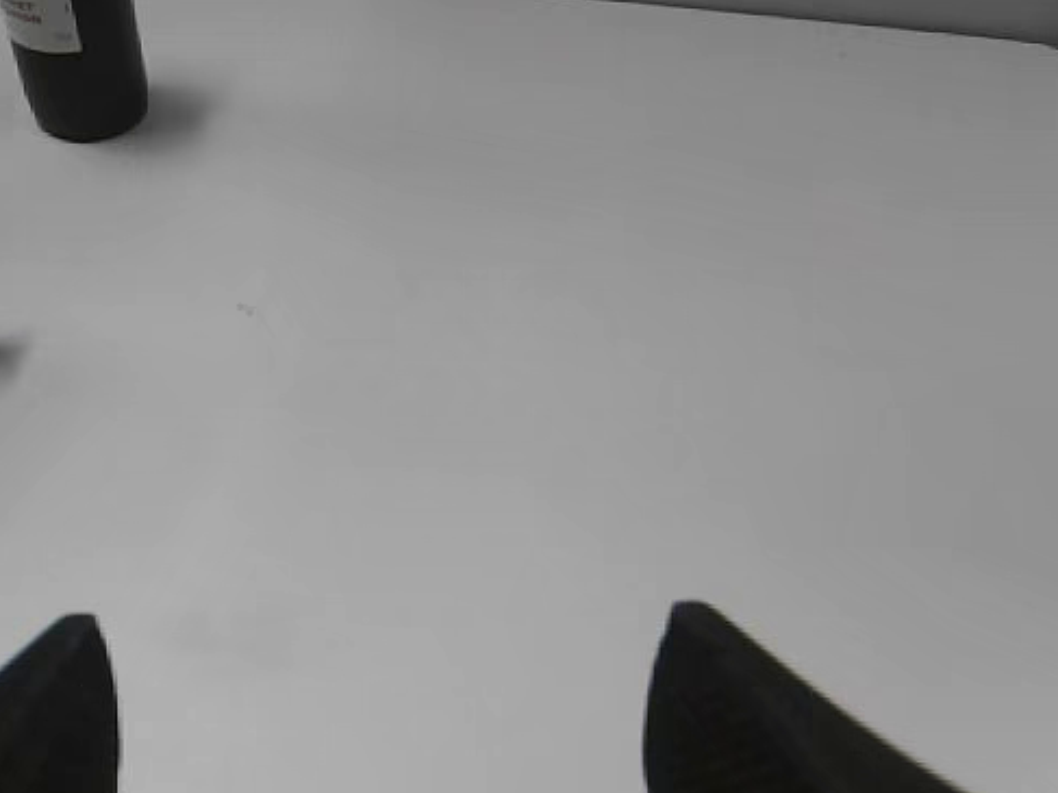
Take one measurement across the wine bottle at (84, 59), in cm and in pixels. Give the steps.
Real size ~ 5.6 cm
Edges: (21, 71), (140, 49)
Size in pixels = sqrt((140 - 21)**2 + (71 - 49)**2) = 121 px
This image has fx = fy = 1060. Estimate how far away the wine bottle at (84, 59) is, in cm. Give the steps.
Depth = focal length * real size / size in pixels = 1060 * 5.6 / 121 = 49.1 cm
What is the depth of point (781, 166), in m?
0.518
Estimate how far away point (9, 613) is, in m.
0.356
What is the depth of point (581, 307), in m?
0.454
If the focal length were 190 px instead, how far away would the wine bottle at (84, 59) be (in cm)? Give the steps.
Depth = focal length * real size / size in pixels = 190 * 5.6 / 121 = 8.8 cm
